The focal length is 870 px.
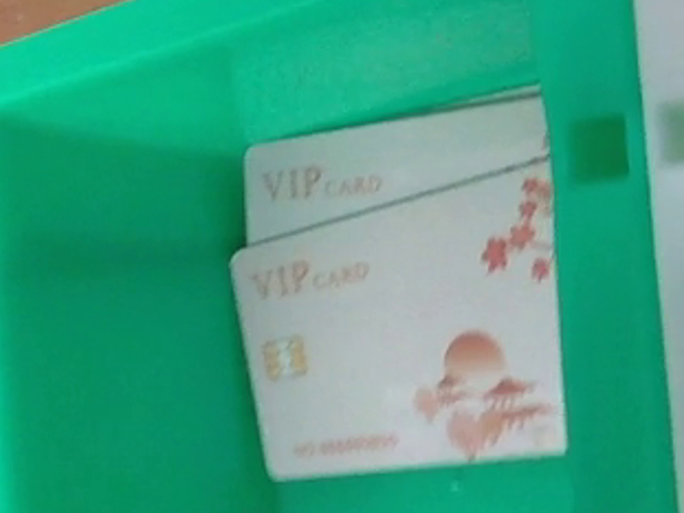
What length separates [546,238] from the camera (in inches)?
6.53

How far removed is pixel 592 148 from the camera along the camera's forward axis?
96mm

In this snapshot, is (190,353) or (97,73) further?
(190,353)

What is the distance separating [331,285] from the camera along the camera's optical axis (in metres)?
0.192

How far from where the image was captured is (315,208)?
0.637 ft

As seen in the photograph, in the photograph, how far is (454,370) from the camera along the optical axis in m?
0.177

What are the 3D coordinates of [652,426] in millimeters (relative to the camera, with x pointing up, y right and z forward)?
(-18, 33, 92)

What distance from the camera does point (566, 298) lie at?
0.320 feet

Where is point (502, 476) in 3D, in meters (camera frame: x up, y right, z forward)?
(-0.046, 0.034, 0.180)

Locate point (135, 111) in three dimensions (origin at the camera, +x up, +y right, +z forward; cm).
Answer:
(2.7, -3.8, 16.1)

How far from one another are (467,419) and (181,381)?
62mm

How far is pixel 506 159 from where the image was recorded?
170 millimetres

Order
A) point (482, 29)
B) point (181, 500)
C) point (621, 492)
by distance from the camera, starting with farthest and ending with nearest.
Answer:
point (181, 500) > point (482, 29) > point (621, 492)

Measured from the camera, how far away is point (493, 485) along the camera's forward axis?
181 mm

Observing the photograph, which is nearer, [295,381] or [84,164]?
[84,164]

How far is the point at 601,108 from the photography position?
9.6 centimetres

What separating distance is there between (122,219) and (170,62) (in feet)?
0.168

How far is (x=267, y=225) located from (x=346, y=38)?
7.5 cm

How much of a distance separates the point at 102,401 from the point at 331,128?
75 mm

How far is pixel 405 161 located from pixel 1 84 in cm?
8.0

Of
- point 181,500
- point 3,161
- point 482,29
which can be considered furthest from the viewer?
point 181,500

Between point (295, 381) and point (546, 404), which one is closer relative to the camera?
point (546, 404)

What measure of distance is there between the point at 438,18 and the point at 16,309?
89 millimetres
